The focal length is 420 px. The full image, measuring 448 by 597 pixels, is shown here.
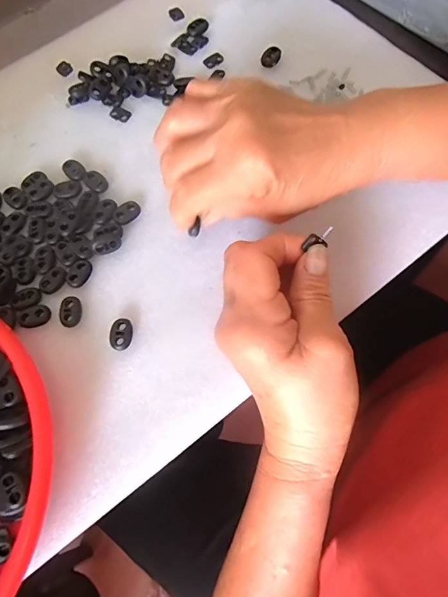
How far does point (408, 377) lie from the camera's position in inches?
14.38

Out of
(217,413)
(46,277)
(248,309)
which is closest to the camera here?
(248,309)

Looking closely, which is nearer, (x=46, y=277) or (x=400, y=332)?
(x=46, y=277)

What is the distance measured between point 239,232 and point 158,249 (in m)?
0.062

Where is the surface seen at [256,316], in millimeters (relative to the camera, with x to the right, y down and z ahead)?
(17, 9, 210)

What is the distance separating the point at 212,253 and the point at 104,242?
3.11 inches

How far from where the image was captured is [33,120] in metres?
0.363

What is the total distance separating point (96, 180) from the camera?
33.2 cm

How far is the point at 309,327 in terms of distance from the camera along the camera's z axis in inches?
8.48

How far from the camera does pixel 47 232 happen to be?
317mm

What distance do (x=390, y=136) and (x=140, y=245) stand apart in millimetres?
182

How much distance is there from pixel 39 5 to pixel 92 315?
1.195 feet

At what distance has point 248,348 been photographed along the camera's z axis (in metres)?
0.208

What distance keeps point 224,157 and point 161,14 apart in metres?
0.255

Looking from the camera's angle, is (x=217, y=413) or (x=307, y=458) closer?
(x=307, y=458)

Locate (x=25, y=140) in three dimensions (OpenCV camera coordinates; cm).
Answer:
(-16.8, -13.4, 35.6)

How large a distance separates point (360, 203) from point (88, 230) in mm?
204

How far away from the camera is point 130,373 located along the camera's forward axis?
279 mm

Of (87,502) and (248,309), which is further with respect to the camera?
(87,502)

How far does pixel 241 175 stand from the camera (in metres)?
0.232

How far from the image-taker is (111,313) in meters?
0.295

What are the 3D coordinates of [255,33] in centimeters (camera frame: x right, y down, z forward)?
(2.9, -24.2, 38.4)

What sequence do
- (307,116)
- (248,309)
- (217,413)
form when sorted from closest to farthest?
(248,309), (307,116), (217,413)
